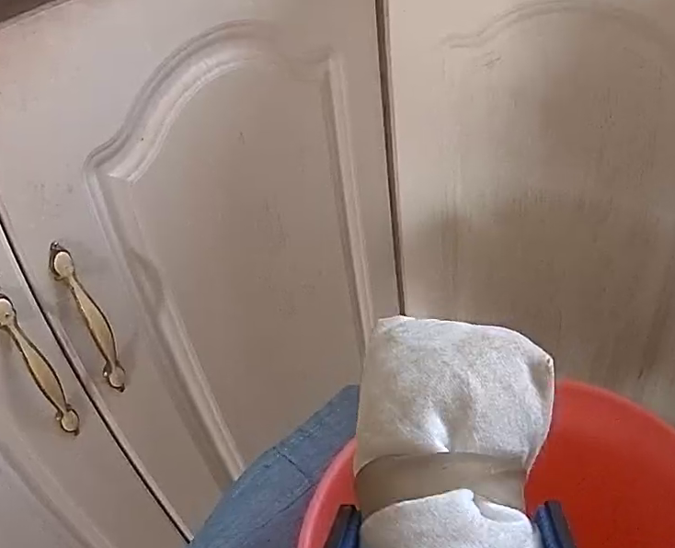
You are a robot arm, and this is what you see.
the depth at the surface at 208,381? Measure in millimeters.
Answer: 505 millimeters
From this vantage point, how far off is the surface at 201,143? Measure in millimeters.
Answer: 434 millimeters
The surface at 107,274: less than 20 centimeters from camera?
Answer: No
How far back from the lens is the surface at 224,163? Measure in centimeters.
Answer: 45.7 centimeters
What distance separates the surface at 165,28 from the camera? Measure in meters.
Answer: 0.372 meters
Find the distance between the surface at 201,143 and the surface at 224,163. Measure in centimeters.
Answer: 3.0 centimeters
